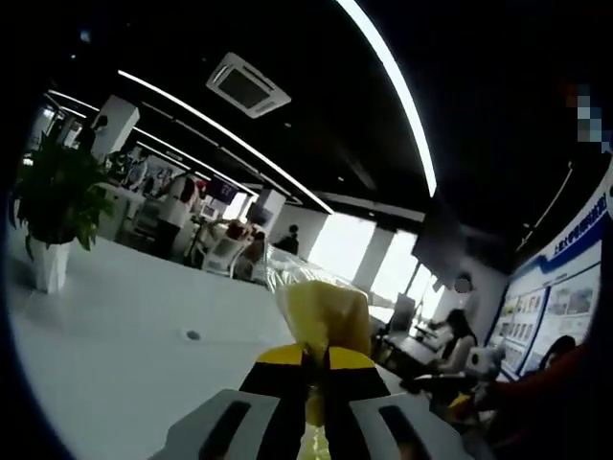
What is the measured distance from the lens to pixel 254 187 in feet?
20.358

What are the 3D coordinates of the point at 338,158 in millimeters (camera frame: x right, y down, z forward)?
(368, -1531, 3211)

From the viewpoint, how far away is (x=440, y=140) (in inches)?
69.88

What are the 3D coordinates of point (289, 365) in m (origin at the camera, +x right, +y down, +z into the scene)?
(-0.013, 0.054, 0.082)

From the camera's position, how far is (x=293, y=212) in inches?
250.15

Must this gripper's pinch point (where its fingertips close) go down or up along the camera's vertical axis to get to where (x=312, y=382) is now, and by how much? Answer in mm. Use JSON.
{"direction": "down", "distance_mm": 25}

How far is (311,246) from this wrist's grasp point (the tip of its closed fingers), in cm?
550.0

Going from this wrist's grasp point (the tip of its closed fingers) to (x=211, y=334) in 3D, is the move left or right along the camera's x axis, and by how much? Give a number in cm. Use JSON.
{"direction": "left", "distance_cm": 29.9}

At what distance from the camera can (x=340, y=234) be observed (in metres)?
5.347

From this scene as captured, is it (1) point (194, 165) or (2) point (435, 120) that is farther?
(1) point (194, 165)

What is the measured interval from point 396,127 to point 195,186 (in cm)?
256.3

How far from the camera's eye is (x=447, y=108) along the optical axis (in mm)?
1303

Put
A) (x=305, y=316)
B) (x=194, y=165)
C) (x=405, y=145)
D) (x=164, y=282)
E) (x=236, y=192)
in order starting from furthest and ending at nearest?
1. (x=194, y=165)
2. (x=236, y=192)
3. (x=405, y=145)
4. (x=164, y=282)
5. (x=305, y=316)

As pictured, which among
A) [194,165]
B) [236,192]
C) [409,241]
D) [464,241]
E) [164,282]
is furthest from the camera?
[194,165]

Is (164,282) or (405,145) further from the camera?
(405,145)

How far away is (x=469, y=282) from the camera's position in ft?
10.427

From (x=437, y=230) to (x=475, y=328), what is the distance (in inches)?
136.96

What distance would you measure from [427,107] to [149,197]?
358.2 cm

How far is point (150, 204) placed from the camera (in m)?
2.077

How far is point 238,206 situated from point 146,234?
4007mm

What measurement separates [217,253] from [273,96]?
1.892m

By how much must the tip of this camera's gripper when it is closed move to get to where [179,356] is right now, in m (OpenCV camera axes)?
(-0.300, 0.188, 0.198)

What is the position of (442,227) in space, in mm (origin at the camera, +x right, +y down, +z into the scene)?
(643, -107, 898)

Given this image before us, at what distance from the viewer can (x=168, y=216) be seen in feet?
6.332

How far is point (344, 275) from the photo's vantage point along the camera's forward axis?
4.913 metres

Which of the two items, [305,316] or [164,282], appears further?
[164,282]

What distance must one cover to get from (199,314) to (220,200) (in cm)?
281.9
